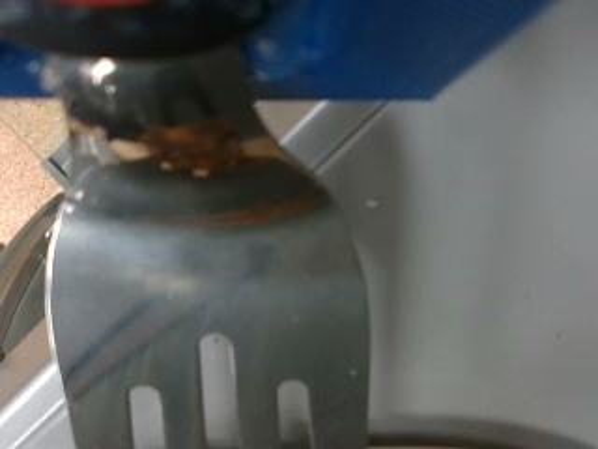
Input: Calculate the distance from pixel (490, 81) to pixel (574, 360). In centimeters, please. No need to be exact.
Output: 7 centimeters
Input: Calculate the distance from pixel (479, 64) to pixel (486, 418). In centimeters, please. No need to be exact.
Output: 8 centimeters
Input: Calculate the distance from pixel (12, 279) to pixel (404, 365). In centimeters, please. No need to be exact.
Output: 16 centimeters
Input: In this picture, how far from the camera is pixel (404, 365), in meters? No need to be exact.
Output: 0.13 meters
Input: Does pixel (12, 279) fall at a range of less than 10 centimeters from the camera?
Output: no
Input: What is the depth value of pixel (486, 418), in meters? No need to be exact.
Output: 0.14 meters
